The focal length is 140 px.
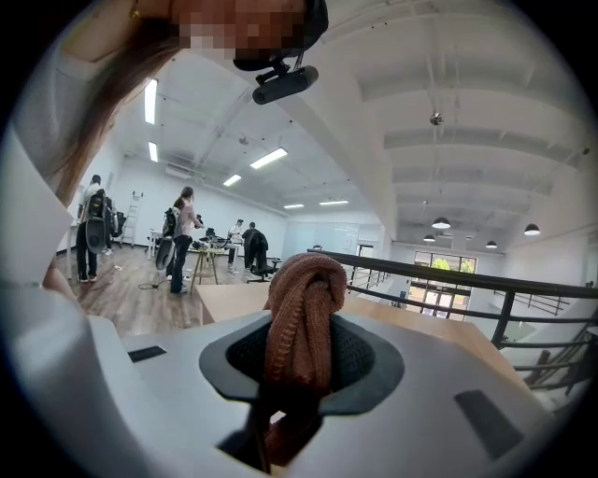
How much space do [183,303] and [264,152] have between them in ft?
14.62

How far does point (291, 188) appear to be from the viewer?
6.45m

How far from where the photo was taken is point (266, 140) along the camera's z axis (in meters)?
3.44

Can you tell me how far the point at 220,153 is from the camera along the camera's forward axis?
4.10 meters

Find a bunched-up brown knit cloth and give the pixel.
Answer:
[303,299]

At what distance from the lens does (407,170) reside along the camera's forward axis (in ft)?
10.74

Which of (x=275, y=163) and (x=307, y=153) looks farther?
(x=275, y=163)

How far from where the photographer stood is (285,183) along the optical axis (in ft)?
19.92

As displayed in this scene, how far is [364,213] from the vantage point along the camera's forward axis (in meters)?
6.03

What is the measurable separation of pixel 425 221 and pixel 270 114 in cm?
764.8

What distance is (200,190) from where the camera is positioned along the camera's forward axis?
5.37 meters

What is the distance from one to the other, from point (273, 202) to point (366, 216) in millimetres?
4820

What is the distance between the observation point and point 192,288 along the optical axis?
206.3cm

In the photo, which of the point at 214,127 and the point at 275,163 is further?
the point at 275,163

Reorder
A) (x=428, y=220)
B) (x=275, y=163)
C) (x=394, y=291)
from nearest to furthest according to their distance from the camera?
1. (x=275, y=163)
2. (x=428, y=220)
3. (x=394, y=291)

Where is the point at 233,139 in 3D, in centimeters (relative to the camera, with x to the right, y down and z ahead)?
(-205.2, -301.7, 340.9)

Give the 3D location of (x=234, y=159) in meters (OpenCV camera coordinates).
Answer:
(-2.507, -3.017, 4.462)

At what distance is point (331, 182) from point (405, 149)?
303.7 cm
